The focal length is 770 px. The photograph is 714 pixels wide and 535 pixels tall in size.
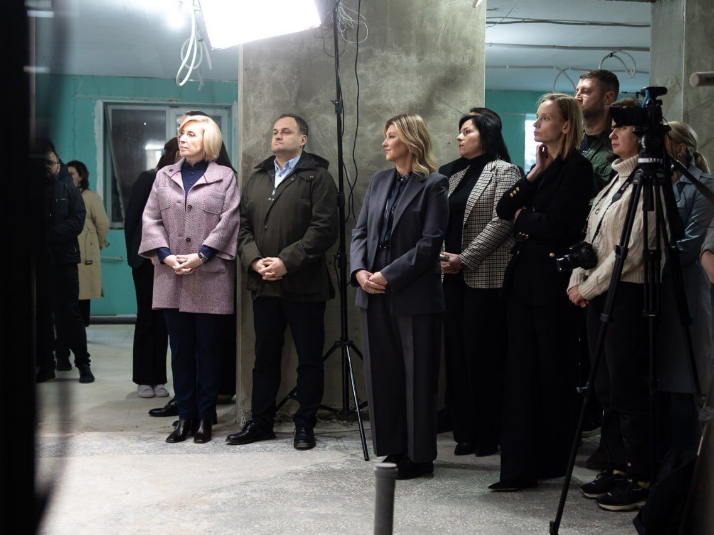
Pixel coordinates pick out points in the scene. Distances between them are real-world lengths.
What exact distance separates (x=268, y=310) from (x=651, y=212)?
1688mm

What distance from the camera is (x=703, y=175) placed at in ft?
8.31

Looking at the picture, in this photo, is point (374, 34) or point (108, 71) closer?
point (374, 34)

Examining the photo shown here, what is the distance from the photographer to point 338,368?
3.75 metres

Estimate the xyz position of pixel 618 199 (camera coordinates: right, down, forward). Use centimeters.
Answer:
(82, -21, 243)

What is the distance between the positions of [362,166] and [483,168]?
2.45 ft

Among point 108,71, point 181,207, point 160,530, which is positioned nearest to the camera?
point 160,530

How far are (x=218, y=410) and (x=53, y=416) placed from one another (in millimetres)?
3469

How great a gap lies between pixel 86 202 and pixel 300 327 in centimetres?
309

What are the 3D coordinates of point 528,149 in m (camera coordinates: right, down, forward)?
(2.06, -1.42, 9.29)

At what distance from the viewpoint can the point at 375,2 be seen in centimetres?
371

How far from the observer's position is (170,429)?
3612 mm

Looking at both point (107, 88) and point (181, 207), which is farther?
point (107, 88)

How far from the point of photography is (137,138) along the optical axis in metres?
8.26

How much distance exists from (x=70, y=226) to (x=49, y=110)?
1.17 meters

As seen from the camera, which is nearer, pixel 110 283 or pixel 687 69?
pixel 687 69

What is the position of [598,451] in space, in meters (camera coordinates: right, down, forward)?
(0.95, 0.72, 3.03)

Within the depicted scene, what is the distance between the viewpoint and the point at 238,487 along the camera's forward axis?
2727mm

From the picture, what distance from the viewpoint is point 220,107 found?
8.36 meters

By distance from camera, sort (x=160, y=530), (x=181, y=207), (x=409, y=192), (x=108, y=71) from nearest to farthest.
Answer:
(x=160, y=530)
(x=409, y=192)
(x=181, y=207)
(x=108, y=71)

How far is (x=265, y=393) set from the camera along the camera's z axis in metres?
3.38

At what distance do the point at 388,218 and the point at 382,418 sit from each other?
737 millimetres

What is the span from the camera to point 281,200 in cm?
339
